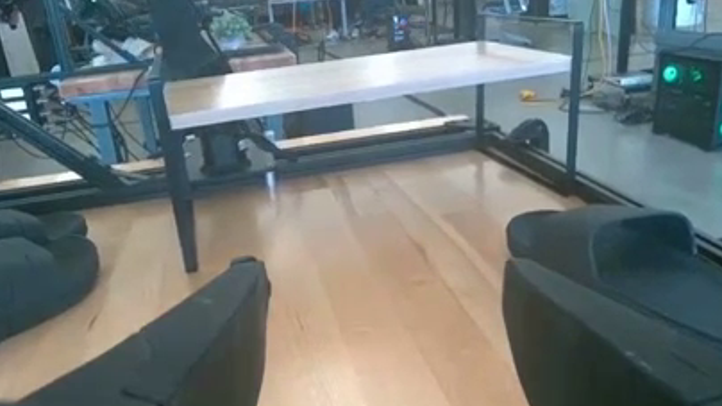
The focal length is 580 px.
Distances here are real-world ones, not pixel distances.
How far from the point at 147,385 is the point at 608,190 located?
1.966ft

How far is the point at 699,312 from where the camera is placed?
37.3 cm

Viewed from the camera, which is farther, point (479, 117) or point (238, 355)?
point (479, 117)

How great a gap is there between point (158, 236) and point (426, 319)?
32.0 cm

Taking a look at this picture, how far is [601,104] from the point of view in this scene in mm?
3879

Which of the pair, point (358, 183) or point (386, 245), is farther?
point (358, 183)

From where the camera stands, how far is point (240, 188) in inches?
28.94

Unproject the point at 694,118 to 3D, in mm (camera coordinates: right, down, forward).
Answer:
(1766, -448, 3144)

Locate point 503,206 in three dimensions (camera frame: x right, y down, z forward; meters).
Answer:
(0.147, 0.003, 0.617)

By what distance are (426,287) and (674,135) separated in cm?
331.1

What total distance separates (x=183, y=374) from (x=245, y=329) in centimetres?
2.1

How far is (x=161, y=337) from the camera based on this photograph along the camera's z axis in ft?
0.232

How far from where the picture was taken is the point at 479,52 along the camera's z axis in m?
0.647

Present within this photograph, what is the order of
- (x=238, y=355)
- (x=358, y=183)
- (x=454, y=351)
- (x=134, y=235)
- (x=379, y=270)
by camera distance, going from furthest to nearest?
(x=358, y=183) → (x=134, y=235) → (x=379, y=270) → (x=454, y=351) → (x=238, y=355)

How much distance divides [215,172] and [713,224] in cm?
220.3

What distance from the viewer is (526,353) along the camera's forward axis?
9.8cm

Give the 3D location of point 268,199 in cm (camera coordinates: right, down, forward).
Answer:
(-11.1, -0.5, 69.3)

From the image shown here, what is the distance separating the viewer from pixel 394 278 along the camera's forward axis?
1.630 ft

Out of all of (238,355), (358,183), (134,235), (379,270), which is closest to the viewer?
(238,355)

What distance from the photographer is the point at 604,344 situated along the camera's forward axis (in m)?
0.076

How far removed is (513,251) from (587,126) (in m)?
3.407

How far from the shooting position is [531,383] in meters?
0.096

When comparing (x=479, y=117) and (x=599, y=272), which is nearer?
(x=599, y=272)
